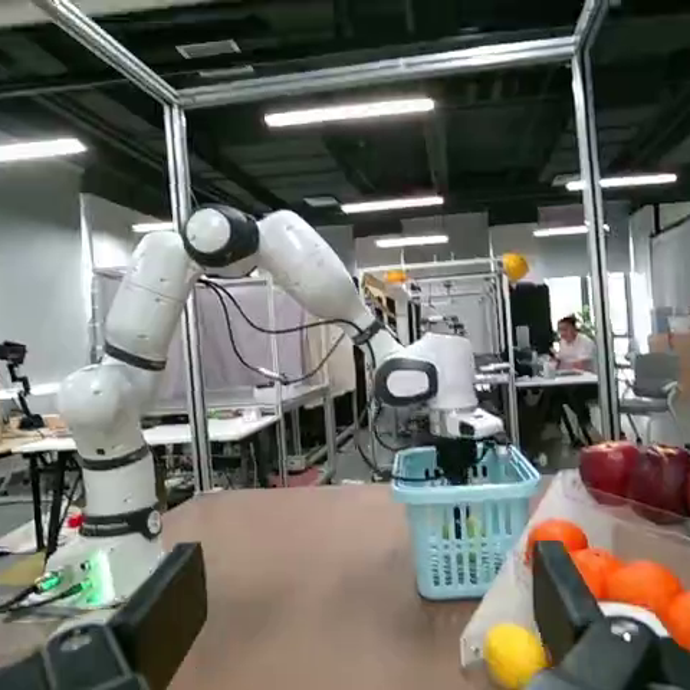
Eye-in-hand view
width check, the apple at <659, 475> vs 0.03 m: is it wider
yes
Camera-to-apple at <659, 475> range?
about 0.587 m
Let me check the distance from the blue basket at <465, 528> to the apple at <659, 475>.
about 0.331 m
